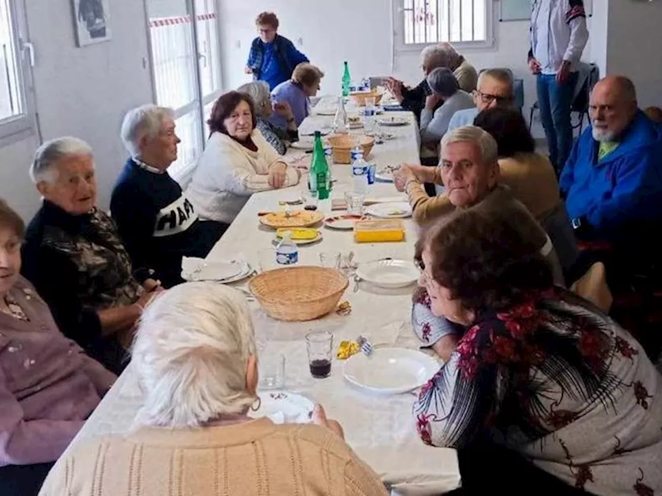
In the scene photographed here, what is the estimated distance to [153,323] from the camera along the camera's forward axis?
1.29 meters

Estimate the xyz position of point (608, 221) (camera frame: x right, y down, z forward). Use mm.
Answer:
(1067, -100, 3274)

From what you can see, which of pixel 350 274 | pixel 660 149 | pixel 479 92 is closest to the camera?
pixel 350 274

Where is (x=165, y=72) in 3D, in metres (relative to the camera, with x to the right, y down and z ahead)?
(-1.38, -1.47, 7.18)

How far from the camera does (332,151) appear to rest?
4.43 metres

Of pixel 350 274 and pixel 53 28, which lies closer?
pixel 350 274

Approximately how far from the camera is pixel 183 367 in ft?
4.00

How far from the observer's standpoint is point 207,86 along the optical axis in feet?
27.8

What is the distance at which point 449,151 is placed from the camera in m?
2.78

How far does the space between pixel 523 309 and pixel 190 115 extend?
6.58 m

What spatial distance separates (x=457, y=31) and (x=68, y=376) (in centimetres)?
714

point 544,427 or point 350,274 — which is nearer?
point 544,427

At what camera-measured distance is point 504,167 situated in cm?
298

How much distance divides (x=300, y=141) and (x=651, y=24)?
3.09 m

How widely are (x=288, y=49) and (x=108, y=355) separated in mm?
5179

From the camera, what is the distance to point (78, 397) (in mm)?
2140

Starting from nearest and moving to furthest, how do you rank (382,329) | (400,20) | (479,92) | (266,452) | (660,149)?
1. (266,452)
2. (382,329)
3. (660,149)
4. (479,92)
5. (400,20)

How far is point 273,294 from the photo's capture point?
92.6 inches

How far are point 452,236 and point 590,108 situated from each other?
2.10 metres

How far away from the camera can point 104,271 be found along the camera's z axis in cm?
268

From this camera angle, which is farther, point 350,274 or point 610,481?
point 350,274

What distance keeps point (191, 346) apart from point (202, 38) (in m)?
7.48

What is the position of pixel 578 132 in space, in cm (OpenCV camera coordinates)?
(235, -110, 808)
